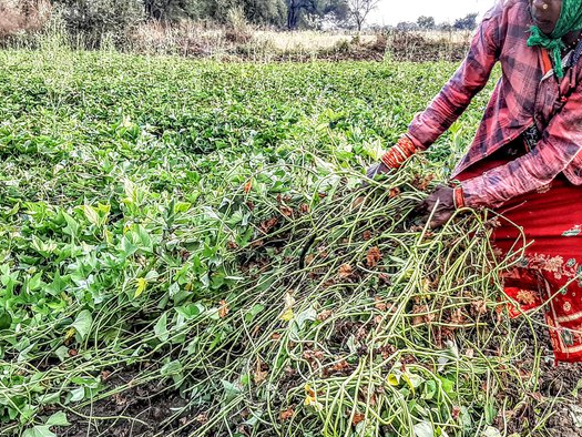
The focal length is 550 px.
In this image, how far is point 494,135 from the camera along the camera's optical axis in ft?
6.29

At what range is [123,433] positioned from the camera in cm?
186

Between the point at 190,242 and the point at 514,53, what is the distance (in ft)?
4.44

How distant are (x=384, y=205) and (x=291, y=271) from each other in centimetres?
41

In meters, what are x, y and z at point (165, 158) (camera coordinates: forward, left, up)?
(4.14, 0.95, 0.46)

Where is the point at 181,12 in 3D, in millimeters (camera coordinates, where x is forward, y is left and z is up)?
(26447, 5347, 10011)

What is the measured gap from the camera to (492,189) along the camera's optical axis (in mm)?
1722

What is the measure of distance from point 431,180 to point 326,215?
385 mm

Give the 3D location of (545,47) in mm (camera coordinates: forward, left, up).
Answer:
(1675, -755, 510)

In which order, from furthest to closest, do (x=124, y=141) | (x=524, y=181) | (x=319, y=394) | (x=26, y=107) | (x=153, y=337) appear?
(x=26, y=107)
(x=124, y=141)
(x=153, y=337)
(x=524, y=181)
(x=319, y=394)

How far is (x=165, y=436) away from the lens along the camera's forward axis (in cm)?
182

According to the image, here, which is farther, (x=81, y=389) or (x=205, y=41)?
(x=205, y=41)

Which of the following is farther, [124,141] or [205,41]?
[205,41]

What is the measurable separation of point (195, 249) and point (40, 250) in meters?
0.88

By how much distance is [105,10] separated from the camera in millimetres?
16545

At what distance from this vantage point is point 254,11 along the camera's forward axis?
3417cm

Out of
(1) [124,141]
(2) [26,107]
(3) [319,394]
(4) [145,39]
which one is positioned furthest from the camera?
(4) [145,39]

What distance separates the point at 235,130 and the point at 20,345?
3342mm

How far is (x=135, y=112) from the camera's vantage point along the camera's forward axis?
5.85m

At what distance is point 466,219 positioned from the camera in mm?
1781

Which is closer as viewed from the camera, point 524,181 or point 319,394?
point 319,394

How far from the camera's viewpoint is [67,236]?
2.90m

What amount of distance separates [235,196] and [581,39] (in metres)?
1.27
